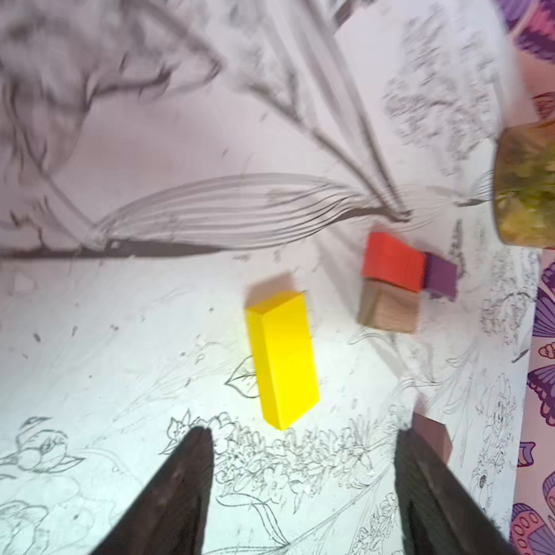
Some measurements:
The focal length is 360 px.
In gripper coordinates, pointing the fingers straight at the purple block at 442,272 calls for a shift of 11.8cm to the right and 7.2cm down.
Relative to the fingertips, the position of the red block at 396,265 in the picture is higher.
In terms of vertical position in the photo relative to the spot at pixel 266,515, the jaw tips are further up.
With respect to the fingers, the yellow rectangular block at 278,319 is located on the left.
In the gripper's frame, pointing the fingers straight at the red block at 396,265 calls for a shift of 6.4cm to the right and 4.0cm down.
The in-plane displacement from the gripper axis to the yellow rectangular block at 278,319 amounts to 1.4cm to the left and 2.4cm down.
